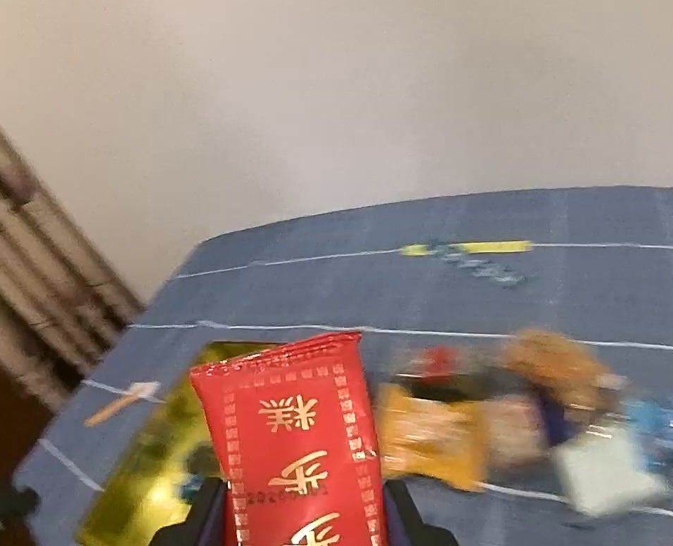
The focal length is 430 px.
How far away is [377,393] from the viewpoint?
1.071 ft

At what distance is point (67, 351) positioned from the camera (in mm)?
1009

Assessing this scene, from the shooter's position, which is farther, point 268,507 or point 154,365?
point 154,365

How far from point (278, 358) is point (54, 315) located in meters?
1.14

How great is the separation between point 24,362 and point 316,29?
1.06m

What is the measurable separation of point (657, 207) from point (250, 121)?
52.9 centimetres

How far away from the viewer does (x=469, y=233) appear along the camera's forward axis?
45.4 centimetres

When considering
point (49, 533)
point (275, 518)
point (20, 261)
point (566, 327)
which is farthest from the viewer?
point (20, 261)

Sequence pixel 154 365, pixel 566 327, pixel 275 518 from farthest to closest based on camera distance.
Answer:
1. pixel 154 365
2. pixel 566 327
3. pixel 275 518

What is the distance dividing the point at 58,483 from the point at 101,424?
10.2cm

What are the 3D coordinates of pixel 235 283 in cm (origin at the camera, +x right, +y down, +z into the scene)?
(-14.4, 1.3, 60.8)

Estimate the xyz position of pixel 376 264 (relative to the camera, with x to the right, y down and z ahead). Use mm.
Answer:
(44, -10, 481)

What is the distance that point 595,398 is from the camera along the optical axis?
0.21m

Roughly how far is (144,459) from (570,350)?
35.8cm

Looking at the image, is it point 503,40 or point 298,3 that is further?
point 298,3

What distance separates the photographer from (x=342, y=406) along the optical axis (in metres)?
0.12

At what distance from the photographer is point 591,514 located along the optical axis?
0.17 meters

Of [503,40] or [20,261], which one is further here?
[20,261]

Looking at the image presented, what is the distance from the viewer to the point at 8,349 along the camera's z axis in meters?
0.89

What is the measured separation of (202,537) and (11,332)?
1.17 m

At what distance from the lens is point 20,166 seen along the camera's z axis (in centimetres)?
93.5

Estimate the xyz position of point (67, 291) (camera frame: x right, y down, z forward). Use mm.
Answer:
(-739, 17, 1039)

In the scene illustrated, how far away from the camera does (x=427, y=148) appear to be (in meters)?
0.51
